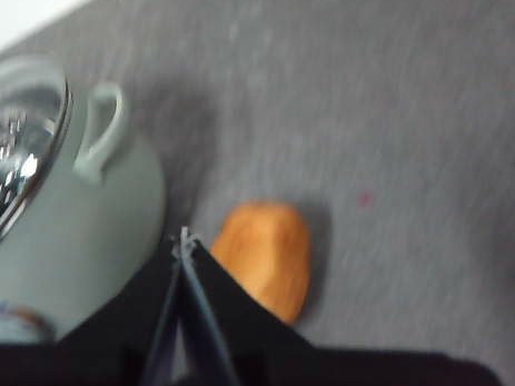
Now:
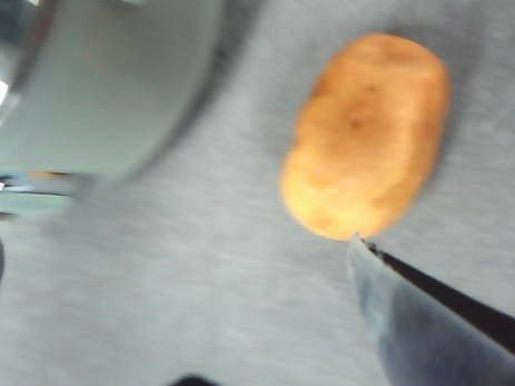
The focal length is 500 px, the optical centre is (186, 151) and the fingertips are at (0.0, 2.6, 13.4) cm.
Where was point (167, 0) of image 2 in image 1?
[121, 194]
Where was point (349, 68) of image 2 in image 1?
[235, 217]
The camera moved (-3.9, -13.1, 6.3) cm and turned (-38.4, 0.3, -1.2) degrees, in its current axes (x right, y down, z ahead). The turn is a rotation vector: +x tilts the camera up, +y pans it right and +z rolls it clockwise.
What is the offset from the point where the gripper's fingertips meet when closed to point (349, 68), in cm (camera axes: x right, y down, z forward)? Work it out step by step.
Match in image 1: (235, 217)
Lens distortion: small
With the camera's turn undone = (235, 217) rotated by (38.4, -0.3, 1.2) degrees = (242, -147)
Parallax in y = -147 − 68 = -215 px
Pixels from centre = -147 − 151 = -298 px
Depth = (focal length × move down − pixels from centre × move ahead) / parallax = (500 × (-13.1) − (-298) × 6.3) / (-215) = (-6550 − (-1877.4)) / (-215) = -4672.6 / (-215) = 21.7 cm
Right of the camera = (x − centre x) × depth / focal length = (349 − 186) × 21.7 / 500 = 7.1 cm
Down from the camera = (y − centre y) × depth / focal length = (68 − 151) × 21.7 / 500 = -3.6 cm
Offset = (right, down, depth) − fingertips = (7.1, -3.6, 21.7) − (0.0, 2.6, 13.4) = (7.1, -6.2, 8.3) cm
Would the fingertips close on that exact spot? no
